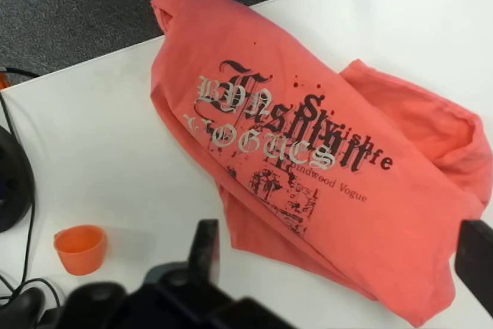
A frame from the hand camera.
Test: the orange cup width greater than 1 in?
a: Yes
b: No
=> a
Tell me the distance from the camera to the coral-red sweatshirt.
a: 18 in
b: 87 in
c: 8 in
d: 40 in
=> a
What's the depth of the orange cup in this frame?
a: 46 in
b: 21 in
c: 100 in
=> b
